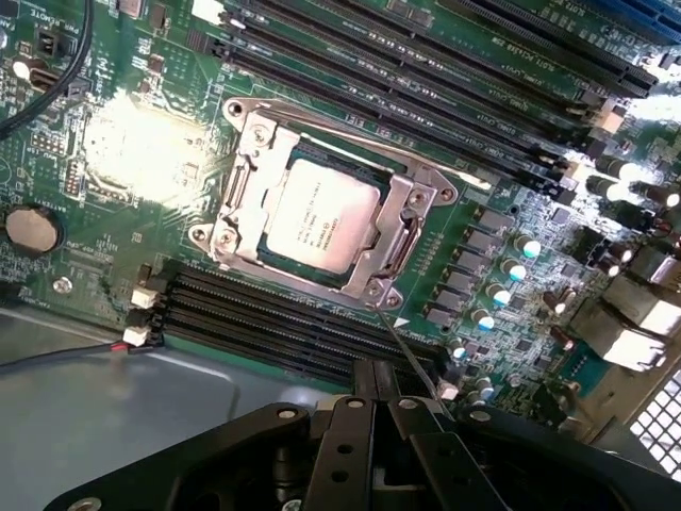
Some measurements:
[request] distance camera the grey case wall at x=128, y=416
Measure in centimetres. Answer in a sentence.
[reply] From the viewpoint of this photo, the grey case wall at x=128, y=416 is 16.6 centimetres away.
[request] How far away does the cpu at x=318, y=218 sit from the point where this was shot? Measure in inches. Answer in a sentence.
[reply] Relative to the camera, the cpu at x=318, y=218 sits at a depth of 6.9 inches.
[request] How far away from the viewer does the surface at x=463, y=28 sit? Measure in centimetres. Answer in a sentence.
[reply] Seen from the camera, the surface at x=463, y=28 lies at a depth of 15.5 centimetres.
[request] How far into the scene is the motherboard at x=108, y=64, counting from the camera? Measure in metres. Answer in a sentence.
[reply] In this image, the depth of the motherboard at x=108, y=64 is roughly 0.156 metres.
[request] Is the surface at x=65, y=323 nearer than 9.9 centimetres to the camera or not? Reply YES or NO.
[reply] NO
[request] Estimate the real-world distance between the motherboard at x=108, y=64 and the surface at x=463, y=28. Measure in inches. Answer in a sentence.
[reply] In the real scene, the motherboard at x=108, y=64 and the surface at x=463, y=28 are separated by 5.3 inches, point to point.
